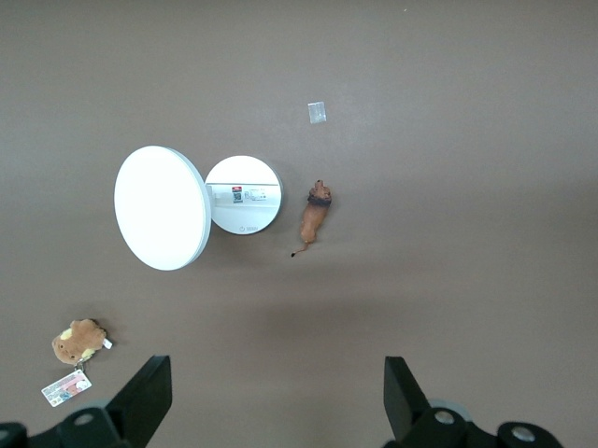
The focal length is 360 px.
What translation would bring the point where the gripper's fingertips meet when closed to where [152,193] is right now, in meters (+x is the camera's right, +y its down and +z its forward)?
(-0.128, -0.094, 0.172)

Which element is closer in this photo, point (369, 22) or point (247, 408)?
point (369, 22)

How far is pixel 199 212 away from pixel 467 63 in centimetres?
45.8

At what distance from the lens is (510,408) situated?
1.936 feet

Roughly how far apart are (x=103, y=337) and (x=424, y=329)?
0.533 metres

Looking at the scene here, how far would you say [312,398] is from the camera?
23.93 inches

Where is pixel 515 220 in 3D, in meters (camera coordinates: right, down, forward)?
(0.329, -0.011, 0.554)

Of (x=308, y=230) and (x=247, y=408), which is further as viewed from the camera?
(x=247, y=408)

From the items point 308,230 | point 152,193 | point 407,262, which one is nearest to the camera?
point 152,193

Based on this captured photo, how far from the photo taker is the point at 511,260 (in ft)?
1.842

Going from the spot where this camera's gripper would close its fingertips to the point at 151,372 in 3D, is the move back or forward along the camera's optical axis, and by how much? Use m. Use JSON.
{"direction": "back", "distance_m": 0.032}

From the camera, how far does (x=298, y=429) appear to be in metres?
0.616

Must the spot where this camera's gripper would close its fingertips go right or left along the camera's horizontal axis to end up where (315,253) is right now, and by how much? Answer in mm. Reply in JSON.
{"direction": "right", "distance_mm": 32}

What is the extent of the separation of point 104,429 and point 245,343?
524 mm

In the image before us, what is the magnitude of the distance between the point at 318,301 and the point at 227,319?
154 mm

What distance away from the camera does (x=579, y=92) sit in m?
0.526

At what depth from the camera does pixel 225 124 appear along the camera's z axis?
562 millimetres

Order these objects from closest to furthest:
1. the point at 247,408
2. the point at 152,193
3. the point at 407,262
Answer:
the point at 152,193 → the point at 407,262 → the point at 247,408

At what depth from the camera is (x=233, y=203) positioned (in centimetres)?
54.9

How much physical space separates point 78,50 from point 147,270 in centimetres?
36.1

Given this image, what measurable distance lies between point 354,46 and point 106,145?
1.372ft

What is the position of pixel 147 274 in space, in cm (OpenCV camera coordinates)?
(-25.7, 7.8, 59.9)

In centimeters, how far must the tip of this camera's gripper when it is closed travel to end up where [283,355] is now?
46.2

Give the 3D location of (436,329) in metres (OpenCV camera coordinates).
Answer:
(0.217, 0.163, 0.581)

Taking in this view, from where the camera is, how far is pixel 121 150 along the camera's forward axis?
1.890 ft

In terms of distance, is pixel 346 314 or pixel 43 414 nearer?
pixel 346 314

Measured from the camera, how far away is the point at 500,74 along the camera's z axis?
20.85 inches
